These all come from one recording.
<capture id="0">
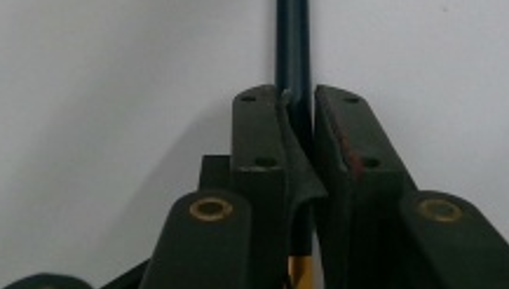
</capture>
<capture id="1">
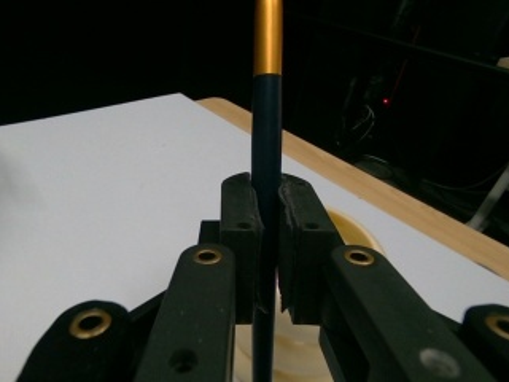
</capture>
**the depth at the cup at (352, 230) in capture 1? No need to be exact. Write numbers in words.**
twenty-three centimetres

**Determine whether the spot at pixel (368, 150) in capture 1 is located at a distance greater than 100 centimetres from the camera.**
yes

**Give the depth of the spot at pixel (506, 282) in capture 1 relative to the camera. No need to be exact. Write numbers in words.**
thirty-five centimetres

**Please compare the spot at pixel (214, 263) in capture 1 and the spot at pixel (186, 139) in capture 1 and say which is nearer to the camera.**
the spot at pixel (214, 263) in capture 1

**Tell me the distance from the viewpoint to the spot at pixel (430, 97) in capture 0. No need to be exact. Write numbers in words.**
eleven centimetres

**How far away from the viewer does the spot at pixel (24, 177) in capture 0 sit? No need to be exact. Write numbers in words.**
eleven centimetres

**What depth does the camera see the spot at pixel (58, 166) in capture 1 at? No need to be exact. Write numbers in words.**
forty-one centimetres

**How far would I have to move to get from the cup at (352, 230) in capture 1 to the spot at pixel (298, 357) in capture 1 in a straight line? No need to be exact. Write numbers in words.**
nine centimetres

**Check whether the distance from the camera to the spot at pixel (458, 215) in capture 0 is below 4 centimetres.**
no

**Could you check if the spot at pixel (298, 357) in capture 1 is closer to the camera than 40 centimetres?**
yes

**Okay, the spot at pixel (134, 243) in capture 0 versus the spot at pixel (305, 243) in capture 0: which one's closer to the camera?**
the spot at pixel (305, 243) in capture 0

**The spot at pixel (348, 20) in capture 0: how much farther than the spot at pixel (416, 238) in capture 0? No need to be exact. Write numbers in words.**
five centimetres

